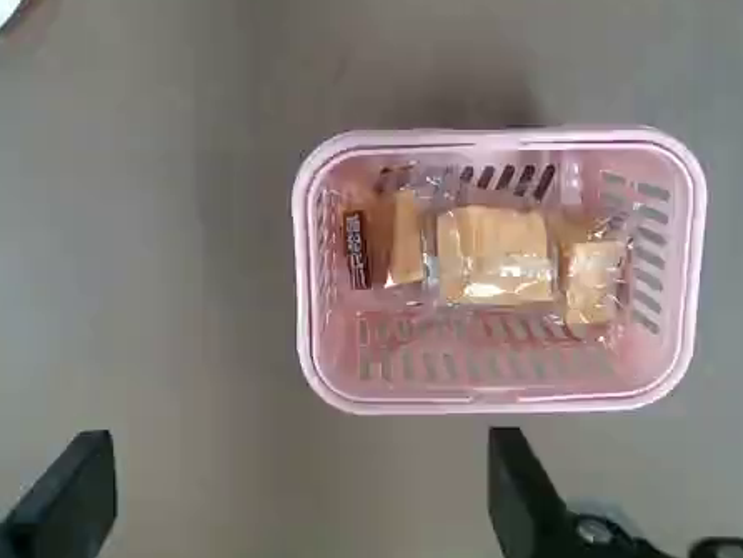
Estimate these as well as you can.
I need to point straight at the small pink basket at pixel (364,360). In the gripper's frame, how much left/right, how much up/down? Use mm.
25 millimetres to the right and 113 millimetres down
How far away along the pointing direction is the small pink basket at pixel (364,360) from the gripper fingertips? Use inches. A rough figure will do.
14 inches
